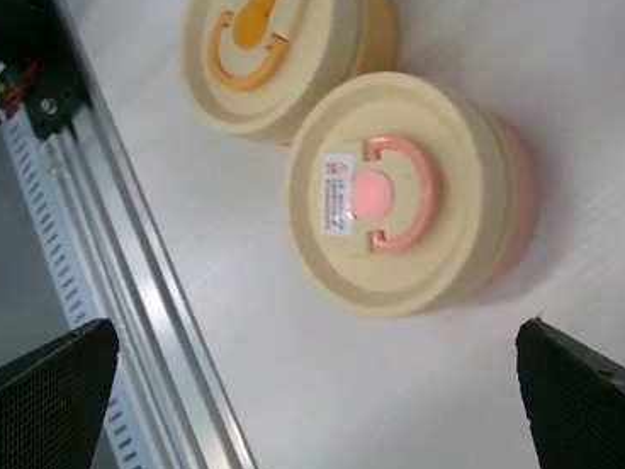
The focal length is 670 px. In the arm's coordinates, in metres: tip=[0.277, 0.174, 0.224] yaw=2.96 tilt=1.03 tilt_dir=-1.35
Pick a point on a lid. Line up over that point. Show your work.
Lid: at (270, 31)
Going straight down, the gripper lands at: (554, 296)
Gap right in the image ≈ -0.128 m
Gap up in the image ≈ 0.137 m
Image right, in the arm's axes = (cos(yaw), sin(yaw)) = (cos(2.96), sin(2.96)) = (-0.984, 0.181)
Image up, in the arm's axes = (-sin(yaw), cos(yaw)) = (-0.181, -0.984)
Move = gap right × image right + gap up × image up = -0.128 × (-0.984, 0.181) + 0.137 × (-0.181, -0.984) = (0.101, -0.158) m
Goal = tip + move = (0.277, 0.174) + (0.101, -0.158) = (0.378, 0.016) m
Length of the move = √(0.101² + (-0.158)²) = 0.188 m
Lined up before the move (within 0.02 m)? 0.188 ≥ 0.02, so no
